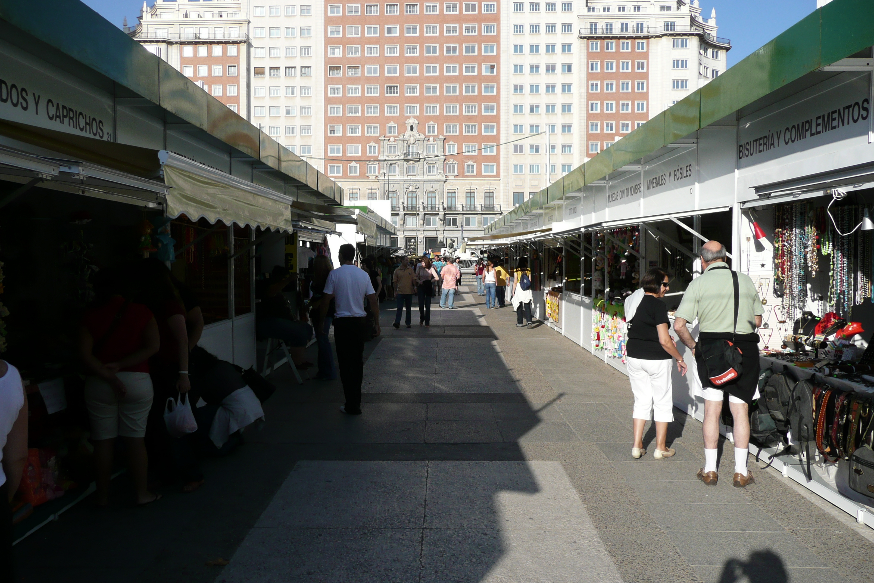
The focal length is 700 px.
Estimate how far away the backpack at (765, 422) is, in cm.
554.3
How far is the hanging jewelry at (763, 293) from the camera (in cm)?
673.8
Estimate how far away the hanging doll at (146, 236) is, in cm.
584.0
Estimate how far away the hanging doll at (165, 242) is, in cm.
591.8
